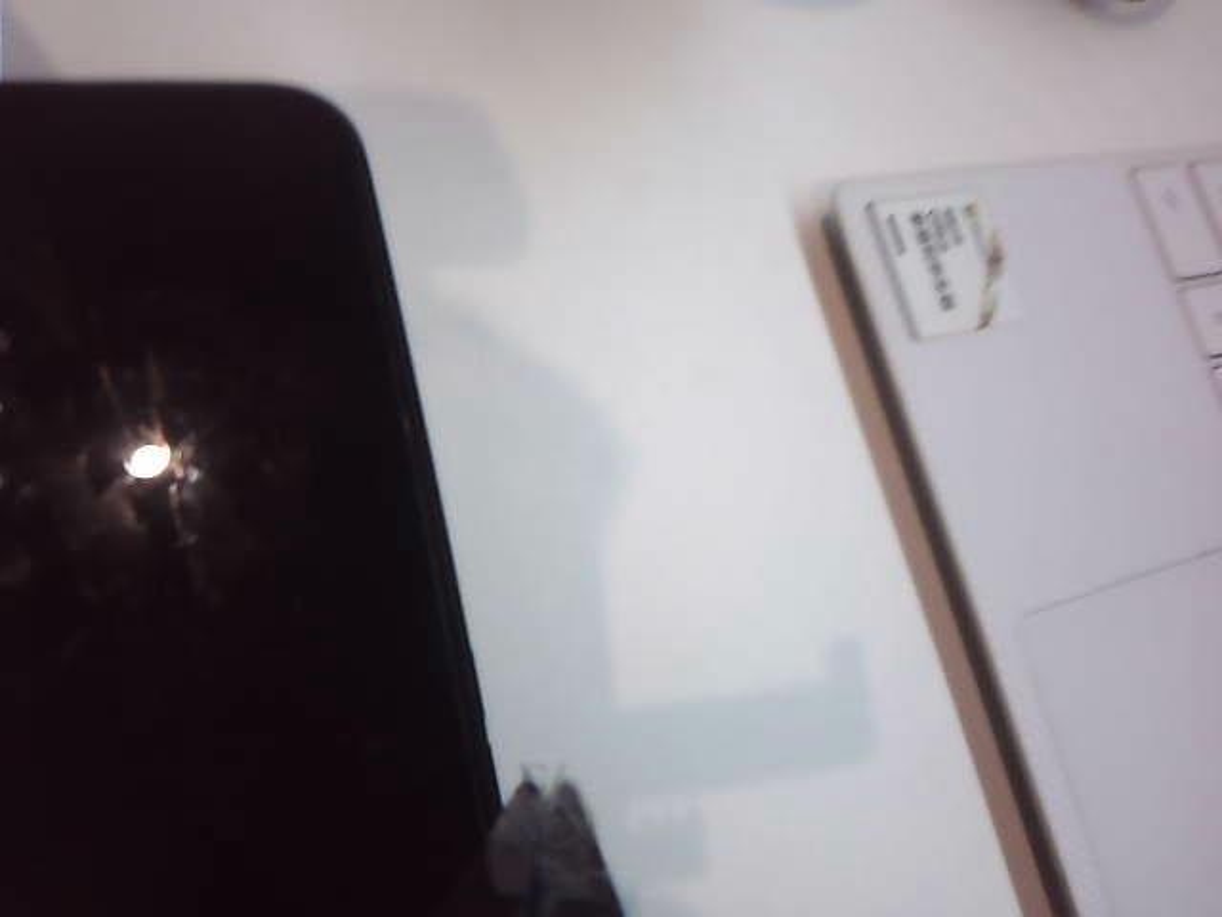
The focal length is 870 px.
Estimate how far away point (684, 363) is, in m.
0.16
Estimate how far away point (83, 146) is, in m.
0.13
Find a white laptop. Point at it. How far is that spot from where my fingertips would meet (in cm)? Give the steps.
Where the fingertips would meet: pixel (540, 793), depth ≈ 9.6 cm
White laptop: pixel (1070, 497), depth ≈ 17.5 cm
Ahead = object depth − fingertip depth = 17.5 − 9.6 = 7.9 cm
Right of the fingertips ≈ 9.9 cm
Down from the fingertips ≈ -2.9 cm
Distance = √(ahead² + right² + down²) = √(7.9² + 9.9² + (-2.9)²) = 13.0 cm
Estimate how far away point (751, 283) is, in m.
0.17
